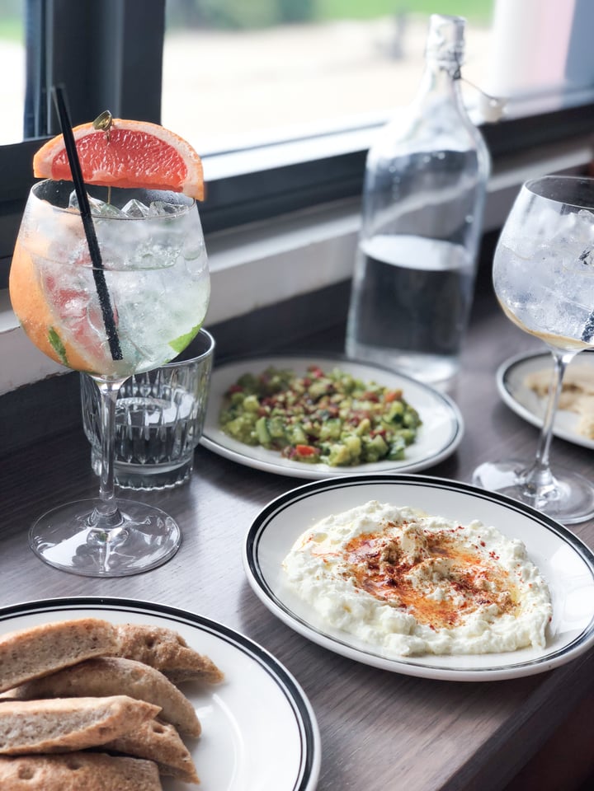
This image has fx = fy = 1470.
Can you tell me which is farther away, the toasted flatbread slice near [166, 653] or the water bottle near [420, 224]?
water bottle
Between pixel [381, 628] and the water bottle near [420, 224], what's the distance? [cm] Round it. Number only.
51
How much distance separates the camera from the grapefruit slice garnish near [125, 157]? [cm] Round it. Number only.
79
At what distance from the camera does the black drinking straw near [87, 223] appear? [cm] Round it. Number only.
75
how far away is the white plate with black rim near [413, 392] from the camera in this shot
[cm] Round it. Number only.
109
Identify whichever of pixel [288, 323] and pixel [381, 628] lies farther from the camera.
pixel [288, 323]
